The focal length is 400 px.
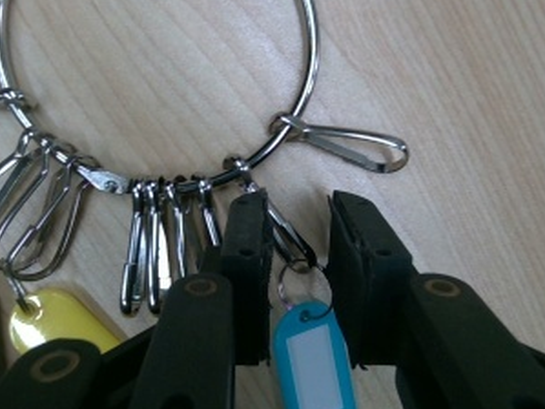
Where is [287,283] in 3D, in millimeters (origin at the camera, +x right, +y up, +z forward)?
(4, -23, 118)

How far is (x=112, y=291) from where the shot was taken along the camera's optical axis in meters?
0.115

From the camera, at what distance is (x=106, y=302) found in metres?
0.115

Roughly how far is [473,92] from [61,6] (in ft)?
0.388

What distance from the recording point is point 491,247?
0.121 metres

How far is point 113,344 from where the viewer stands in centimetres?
11.4

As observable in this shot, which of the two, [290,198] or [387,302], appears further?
[290,198]

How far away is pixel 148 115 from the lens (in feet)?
0.361

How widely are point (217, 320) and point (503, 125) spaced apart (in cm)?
10.3

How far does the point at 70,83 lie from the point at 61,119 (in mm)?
10

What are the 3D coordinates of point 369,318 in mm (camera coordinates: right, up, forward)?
(18, -21, 74)

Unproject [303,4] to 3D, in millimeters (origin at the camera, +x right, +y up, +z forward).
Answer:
(9, 56, 109)

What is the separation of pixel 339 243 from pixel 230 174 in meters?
0.040

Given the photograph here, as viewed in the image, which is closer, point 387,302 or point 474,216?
point 387,302

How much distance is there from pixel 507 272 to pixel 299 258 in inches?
2.52

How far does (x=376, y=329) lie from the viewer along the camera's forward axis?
7.5 centimetres

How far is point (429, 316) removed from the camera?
62 millimetres

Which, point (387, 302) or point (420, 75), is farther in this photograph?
point (420, 75)

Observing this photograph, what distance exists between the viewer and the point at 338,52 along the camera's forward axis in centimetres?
11.2

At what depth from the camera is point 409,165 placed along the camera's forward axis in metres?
0.116

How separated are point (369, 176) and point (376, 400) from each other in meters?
0.070
